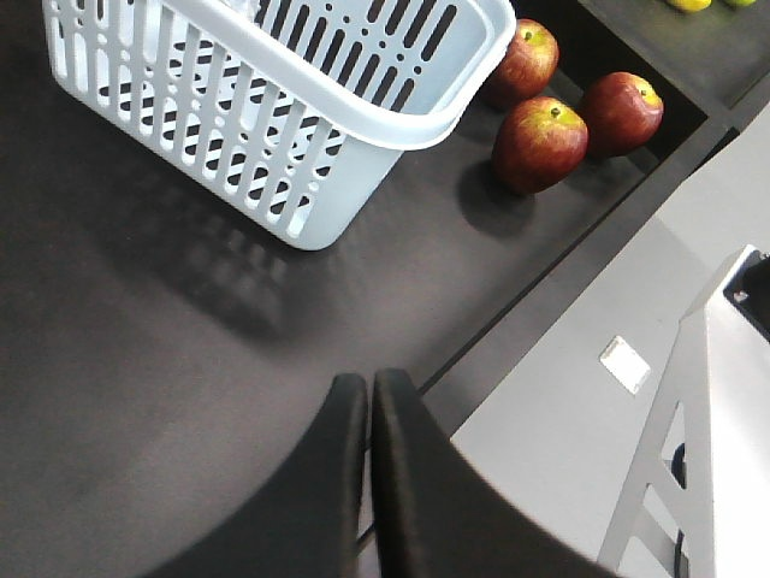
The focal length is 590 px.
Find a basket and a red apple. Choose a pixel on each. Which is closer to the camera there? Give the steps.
Basket: at (284, 145), depth ≈ 32.8 cm
Red apple: at (542, 143), depth ≈ 47.9 cm
Compare the depths: 32.8 < 47.9
Closer to the camera: basket
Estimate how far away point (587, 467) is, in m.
1.271
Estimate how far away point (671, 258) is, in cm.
172.8
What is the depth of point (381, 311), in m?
0.407
